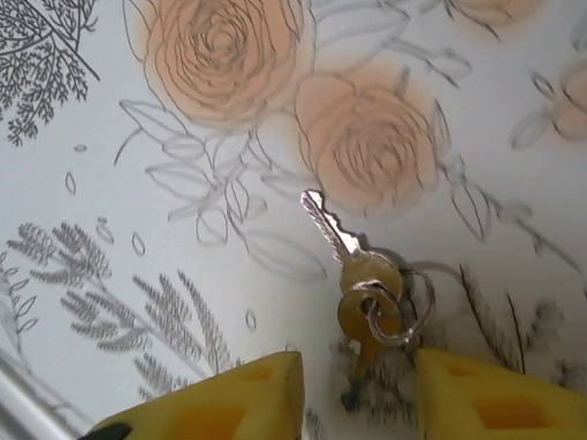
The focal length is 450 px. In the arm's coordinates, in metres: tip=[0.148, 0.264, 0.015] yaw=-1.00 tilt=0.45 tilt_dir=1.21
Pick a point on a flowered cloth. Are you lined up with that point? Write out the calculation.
Flowered cloth: pixel (581, 222)
Going straight down, the gripper lands at: (365, 360)
Gap right in the image: about 0.042 m
Gap up in the image: about 0.032 m
Image right, in the arm's axes = (cos(yaw), sin(yaw)) = (cos(-1.00), sin(-1.00)) = (0.540, -0.841)
Image up, in the arm's axes = (-sin(yaw), cos(yaw)) = (0.841, 0.540)
Move = gap right * image right + gap up * image up = 0.042 * (0.540, -0.841) + 0.032 * (0.841, 0.540) = (0.050, -0.018) m
New position = tip + move = (0.148, 0.264) + (0.050, -0.018) = (0.198, 0.246) m
Length of the move = sqrt(0.050^2 + (-0.018)^2) = 0.053 m
Lined up (within 0.02 m)? 0.053 >= 0.02, so no
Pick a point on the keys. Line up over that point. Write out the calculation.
Keys: pixel (357, 268)
Going straight down, the gripper lands at: (365, 360)
Gap right in the image: about -0.001 m
Gap up in the image: about 0.021 m
Image right, in the arm's axes = (cos(yaw), sin(yaw)) = (cos(-1.00), sin(-1.00)) = (0.540, -0.841)
Image up, in the arm's axes = (-sin(yaw), cos(yaw)) = (0.841, 0.540)
Move = gap right * image right + gap up * image up = -0.001 * (0.540, -0.841) + 0.021 * (0.841, 0.540) = (0.017, 0.012) m
New position = tip + move = (0.148, 0.264) + (0.017, 0.012) = (0.165, 0.276) m
Length of the move = sqrt(0.017^2 + 0.012^2) = 0.021 m
Lined up already (within 0.02 m)? 0.021 >= 0.02, so no
